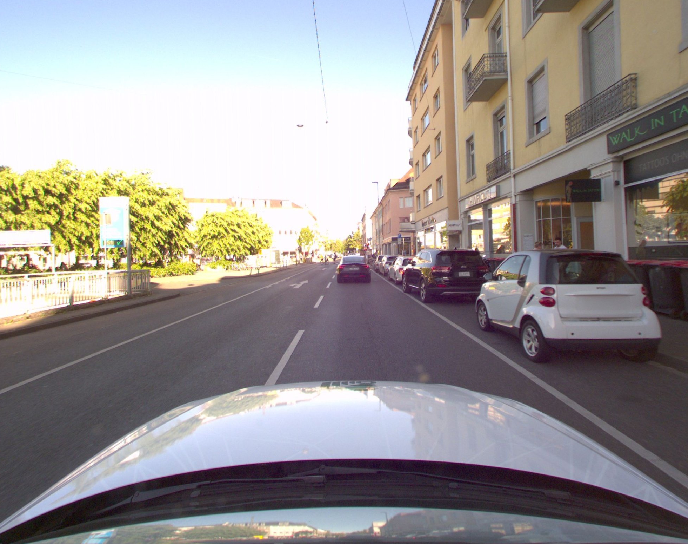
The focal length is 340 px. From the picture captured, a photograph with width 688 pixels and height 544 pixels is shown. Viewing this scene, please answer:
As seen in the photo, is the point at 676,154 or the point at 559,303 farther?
the point at 676,154

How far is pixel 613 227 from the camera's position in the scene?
8.73 metres

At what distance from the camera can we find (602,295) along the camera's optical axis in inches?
177

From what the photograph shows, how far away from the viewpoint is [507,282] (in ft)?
18.4

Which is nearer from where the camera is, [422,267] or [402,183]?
[422,267]

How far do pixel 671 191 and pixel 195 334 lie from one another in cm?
1359

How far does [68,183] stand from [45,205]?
1.99m

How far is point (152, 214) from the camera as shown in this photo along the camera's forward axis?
2415 cm

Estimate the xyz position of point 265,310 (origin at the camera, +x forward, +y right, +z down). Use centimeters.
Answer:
(938, -217, 103)

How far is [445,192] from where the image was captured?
23237 millimetres

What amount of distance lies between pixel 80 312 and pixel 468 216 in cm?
1844

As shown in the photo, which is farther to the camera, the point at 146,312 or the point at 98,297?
the point at 98,297

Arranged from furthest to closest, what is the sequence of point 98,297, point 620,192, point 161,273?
point 161,273 → point 98,297 → point 620,192

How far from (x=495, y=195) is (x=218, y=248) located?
27.8m

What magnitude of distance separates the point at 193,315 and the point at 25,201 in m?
15.7

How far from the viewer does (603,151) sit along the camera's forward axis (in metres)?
8.85

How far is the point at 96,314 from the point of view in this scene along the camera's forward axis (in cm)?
1025

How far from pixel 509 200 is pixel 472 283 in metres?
6.76

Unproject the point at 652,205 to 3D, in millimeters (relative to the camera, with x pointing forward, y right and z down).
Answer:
(10079, 9213, -1978)

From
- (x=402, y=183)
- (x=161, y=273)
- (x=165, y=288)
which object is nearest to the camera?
(x=165, y=288)

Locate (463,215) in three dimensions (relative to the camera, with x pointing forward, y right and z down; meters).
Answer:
(19.78, 7.02, -3.29)

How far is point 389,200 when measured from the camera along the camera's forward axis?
2128 inches

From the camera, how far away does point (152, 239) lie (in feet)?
80.4
